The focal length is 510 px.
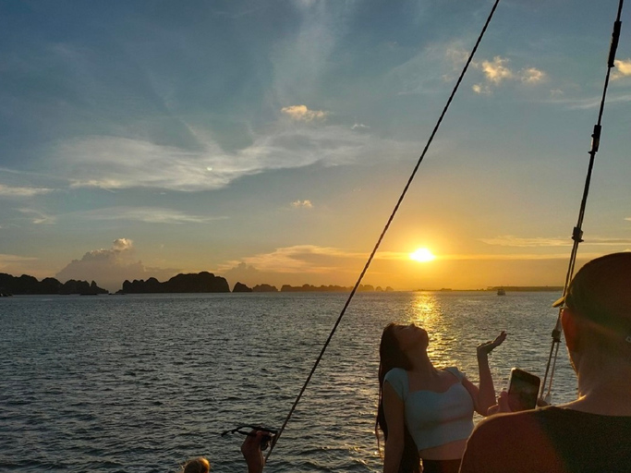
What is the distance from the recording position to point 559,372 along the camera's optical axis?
3326 cm

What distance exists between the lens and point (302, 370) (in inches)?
1417

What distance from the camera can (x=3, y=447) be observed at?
19537mm

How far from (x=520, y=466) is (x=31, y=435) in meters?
24.4

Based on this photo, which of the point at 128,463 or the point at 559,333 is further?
the point at 128,463

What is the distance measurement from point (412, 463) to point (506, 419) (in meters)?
3.28

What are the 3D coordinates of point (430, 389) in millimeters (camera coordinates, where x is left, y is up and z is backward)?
(-1004, -1330, -4434)

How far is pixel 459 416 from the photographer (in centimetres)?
440

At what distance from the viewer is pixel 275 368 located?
3727cm

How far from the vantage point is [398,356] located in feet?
15.2

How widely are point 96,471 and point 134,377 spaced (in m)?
19.3

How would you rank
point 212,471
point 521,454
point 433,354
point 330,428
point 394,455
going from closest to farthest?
point 521,454
point 394,455
point 212,471
point 330,428
point 433,354

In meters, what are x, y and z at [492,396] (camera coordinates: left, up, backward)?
(-1.61, -1.45, -4.62)

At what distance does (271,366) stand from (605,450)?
38093 millimetres

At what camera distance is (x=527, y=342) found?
52881 millimetres

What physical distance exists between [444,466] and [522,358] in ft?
130

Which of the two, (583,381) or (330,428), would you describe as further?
(330,428)

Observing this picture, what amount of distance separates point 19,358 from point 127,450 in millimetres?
34443

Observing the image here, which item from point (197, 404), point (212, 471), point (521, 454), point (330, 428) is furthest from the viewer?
point (197, 404)

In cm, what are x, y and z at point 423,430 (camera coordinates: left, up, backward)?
(-91, -164, -432)

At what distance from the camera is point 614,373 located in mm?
1532

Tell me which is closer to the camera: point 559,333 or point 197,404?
point 559,333

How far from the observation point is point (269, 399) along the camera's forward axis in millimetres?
26316
